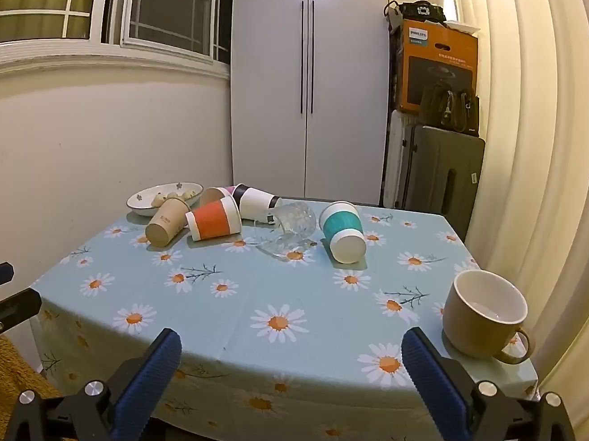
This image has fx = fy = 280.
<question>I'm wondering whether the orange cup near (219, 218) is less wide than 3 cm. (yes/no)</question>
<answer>No.</answer>
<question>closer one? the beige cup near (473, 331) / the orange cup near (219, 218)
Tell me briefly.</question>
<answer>The beige cup.</answer>
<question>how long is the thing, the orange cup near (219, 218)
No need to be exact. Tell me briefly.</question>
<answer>9 cm or so.</answer>
